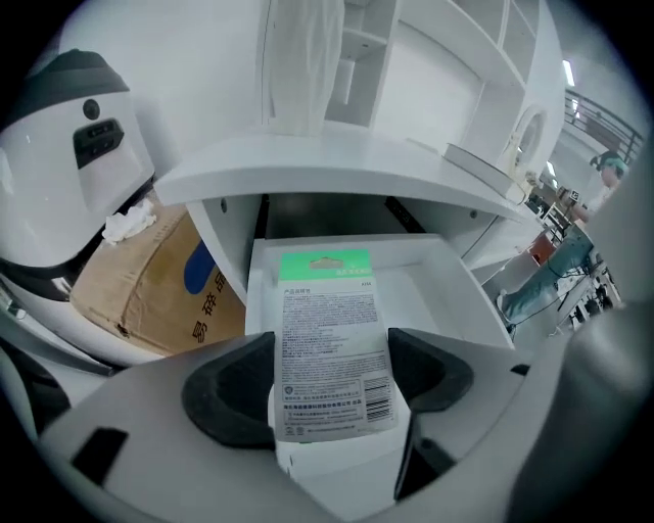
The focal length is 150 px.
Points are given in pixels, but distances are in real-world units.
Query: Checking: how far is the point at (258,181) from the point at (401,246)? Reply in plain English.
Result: The estimated distance from the point at (401,246) to the point at (258,181) is 23.9 cm.
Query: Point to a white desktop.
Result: (337,168)
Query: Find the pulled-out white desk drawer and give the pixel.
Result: (441,278)
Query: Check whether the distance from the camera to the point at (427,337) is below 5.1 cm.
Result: no
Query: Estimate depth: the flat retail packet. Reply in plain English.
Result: Along the camera's viewing axis, the flat retail packet is 10.2 cm out.
